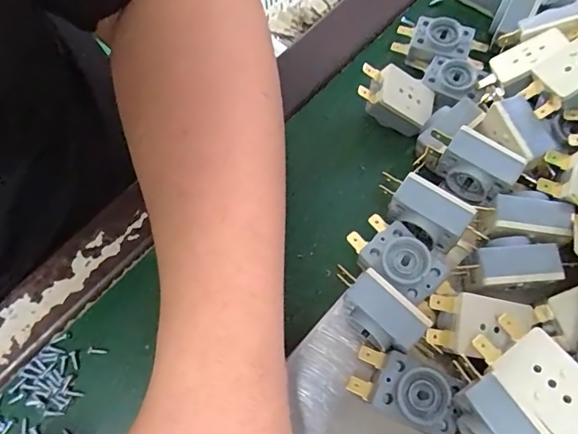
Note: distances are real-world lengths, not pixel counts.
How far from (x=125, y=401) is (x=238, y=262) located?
113 millimetres

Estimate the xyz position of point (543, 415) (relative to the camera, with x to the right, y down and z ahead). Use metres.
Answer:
(0.095, 0.074, 0.162)

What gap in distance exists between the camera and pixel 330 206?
0.269 meters

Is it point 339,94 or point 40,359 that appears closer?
point 40,359

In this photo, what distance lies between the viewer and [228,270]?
6.95 inches

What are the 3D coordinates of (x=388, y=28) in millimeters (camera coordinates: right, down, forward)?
(68, -128, 312)

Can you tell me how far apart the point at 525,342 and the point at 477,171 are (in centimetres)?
8.6

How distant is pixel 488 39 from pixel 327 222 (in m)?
0.162

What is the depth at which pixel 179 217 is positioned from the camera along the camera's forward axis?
18.8cm

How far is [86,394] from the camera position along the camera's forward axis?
23.3 cm

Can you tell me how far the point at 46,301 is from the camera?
0.250 metres

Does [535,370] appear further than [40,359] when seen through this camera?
No

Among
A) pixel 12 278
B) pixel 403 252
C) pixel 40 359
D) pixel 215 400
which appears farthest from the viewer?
pixel 12 278

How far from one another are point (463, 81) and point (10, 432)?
0.313m

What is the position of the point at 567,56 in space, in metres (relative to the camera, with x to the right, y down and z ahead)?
(0.140, -0.080, 0.225)

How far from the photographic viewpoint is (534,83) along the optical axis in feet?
0.766

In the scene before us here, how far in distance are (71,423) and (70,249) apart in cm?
9.3

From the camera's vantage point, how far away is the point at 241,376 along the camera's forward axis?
0.163 m

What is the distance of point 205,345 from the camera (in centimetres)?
16.3

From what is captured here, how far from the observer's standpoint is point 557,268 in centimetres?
19.6

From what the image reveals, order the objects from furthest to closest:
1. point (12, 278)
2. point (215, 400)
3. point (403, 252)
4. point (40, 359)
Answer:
point (12, 278)
point (40, 359)
point (403, 252)
point (215, 400)

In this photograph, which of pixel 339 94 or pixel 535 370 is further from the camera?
pixel 339 94

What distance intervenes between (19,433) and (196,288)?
13.8cm
